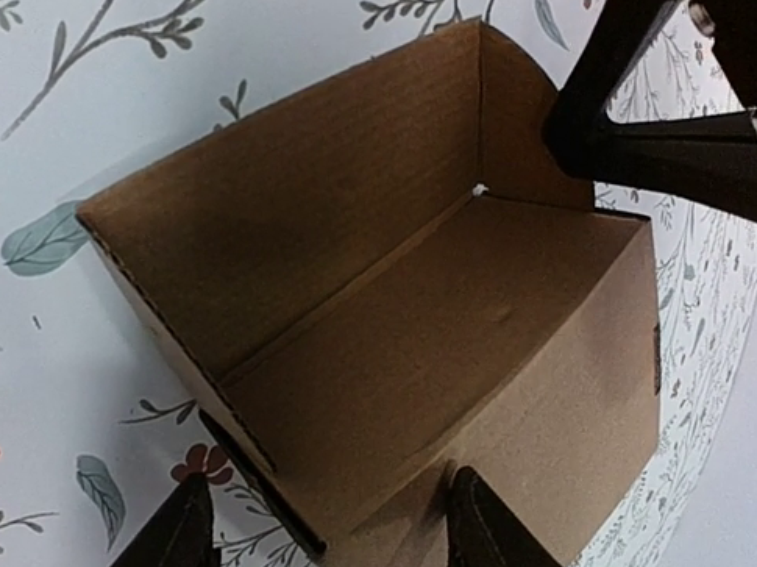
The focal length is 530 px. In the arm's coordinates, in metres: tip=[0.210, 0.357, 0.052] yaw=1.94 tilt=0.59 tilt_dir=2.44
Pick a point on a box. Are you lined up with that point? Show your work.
Box: at (376, 325)
Where the gripper would land: (328, 496)
Offset right in the picture ≈ 0.028 m
Offset up in the picture ≈ 0.022 m
Picture right, in the arm's axes = (cos(yaw), sin(yaw)) = (cos(1.94), sin(1.94)) = (-0.361, 0.933)
Picture up, in the arm's axes = (-sin(yaw), cos(yaw)) = (-0.933, -0.361)
Move = offset right × picture right + offset up × picture up = 0.028 × (-0.361, 0.933) + 0.022 × (-0.933, -0.361) = (-0.031, 0.018) m
Target = tip + move = (0.210, 0.357) + (-0.031, 0.018) = (0.179, 0.375) m
Distance to move = √((-0.031)² + 0.018²) = 0.036 m
Lined up (within 0.02 m)? 0.036 ≥ 0.02, so no
